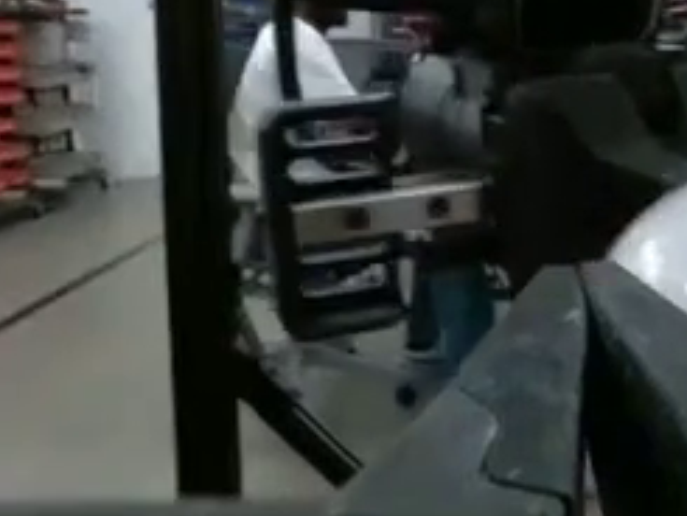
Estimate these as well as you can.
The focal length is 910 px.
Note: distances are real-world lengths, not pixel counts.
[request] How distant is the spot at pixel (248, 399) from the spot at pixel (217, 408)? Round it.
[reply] 2 cm
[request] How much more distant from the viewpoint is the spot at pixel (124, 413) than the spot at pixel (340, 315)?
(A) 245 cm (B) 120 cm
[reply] A
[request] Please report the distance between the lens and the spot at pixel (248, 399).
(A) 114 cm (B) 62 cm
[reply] B
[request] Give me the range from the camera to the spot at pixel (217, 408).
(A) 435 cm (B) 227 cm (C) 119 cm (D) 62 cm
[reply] D
